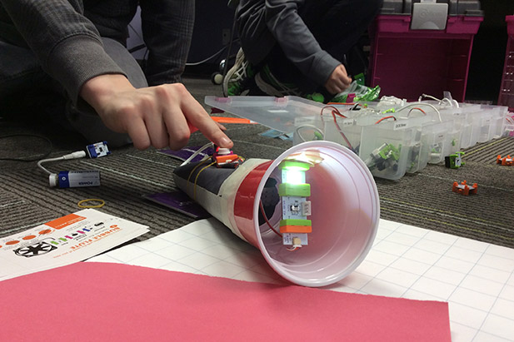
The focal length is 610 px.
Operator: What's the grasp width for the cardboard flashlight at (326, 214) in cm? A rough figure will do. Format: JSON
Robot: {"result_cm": 11}
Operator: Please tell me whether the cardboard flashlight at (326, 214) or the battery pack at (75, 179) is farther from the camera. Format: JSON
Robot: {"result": "battery pack"}
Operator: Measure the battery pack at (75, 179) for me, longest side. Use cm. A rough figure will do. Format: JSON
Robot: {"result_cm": 5}
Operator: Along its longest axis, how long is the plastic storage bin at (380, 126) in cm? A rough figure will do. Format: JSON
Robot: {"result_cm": 37}
